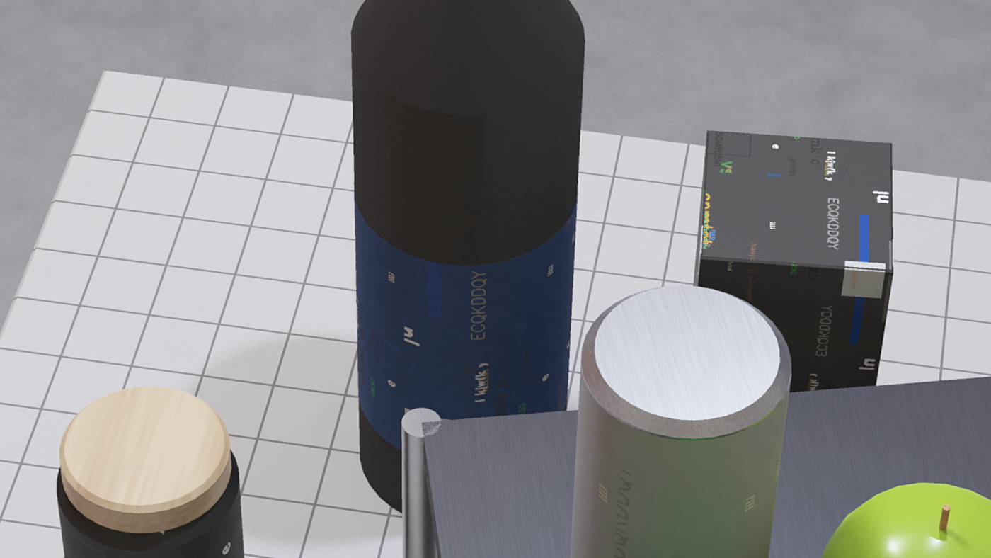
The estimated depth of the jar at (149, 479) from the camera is 111.4 centimetres.
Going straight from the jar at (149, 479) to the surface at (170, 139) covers 36.6 centimetres.
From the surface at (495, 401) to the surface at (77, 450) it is 18.8 centimetres.
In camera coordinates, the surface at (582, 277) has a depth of 139.2 centimetres.
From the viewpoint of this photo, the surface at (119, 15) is 252.6 centimetres away.
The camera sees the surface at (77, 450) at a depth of 112.3 centimetres.
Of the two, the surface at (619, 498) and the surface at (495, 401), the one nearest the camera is the surface at (619, 498).
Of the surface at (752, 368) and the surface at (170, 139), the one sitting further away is the surface at (170, 139).
